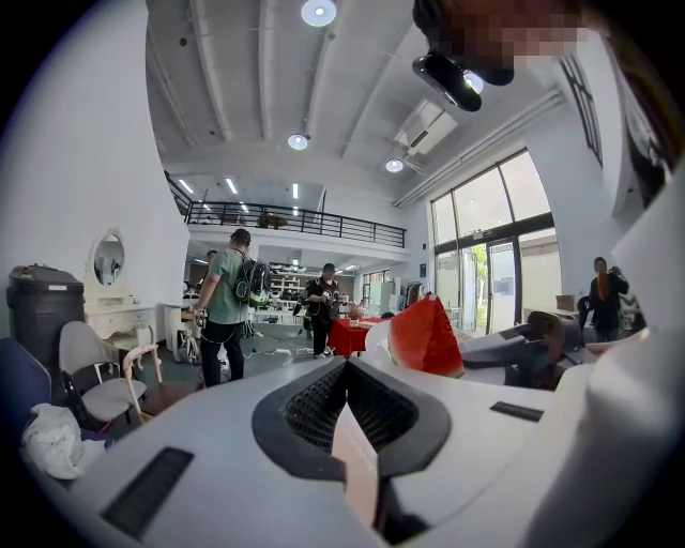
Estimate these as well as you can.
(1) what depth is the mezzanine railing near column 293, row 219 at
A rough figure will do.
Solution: ~5.1 m
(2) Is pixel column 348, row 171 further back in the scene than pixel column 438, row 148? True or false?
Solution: True
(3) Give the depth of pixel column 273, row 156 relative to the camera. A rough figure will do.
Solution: ~4.7 m
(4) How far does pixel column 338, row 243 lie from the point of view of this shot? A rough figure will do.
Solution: ~5.0 m
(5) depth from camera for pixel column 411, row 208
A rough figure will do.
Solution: ~5.6 m
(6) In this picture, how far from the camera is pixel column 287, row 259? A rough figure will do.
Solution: ~5.8 m
